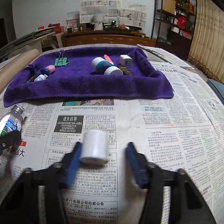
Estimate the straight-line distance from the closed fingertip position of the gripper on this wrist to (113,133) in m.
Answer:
0.021

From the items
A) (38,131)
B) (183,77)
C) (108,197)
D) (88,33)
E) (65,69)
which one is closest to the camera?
(108,197)

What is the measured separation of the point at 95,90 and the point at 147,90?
0.293ft

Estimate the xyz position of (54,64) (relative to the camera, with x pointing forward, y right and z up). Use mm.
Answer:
(277, -178, 154)

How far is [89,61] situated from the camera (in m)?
0.280

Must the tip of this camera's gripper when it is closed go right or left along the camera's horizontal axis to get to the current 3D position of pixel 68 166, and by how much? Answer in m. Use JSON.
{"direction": "left", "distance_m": 0.025}

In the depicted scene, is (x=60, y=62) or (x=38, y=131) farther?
(x=60, y=62)

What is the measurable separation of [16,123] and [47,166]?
86 millimetres

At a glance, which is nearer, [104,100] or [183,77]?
[104,100]

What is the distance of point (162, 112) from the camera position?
6.64 inches

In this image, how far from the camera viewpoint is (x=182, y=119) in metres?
0.160

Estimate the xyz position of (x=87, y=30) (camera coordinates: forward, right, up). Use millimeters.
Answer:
(1541, -435, 1580)

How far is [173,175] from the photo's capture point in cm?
6.4

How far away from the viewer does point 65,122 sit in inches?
5.64

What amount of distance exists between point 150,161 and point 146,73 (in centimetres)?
18.7

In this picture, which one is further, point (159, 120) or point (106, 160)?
point (159, 120)

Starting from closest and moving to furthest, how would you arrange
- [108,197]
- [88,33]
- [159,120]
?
[108,197]
[159,120]
[88,33]

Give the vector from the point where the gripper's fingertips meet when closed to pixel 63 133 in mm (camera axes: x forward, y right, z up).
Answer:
(5, -57, 15)

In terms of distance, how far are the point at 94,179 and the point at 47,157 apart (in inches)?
2.56

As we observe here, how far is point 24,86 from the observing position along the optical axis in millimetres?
150

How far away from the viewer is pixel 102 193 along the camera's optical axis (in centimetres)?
8.7

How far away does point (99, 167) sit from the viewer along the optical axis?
4.21 inches

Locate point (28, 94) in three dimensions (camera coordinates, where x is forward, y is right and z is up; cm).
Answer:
(15.7, -16.0, 3.6)

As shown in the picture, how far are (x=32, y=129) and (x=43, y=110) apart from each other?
0.040 meters

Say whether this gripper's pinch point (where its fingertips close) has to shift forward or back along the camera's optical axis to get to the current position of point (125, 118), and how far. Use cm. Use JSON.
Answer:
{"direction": "forward", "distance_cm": 2.8}

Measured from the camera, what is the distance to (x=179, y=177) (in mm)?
56

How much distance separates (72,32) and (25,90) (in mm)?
2029
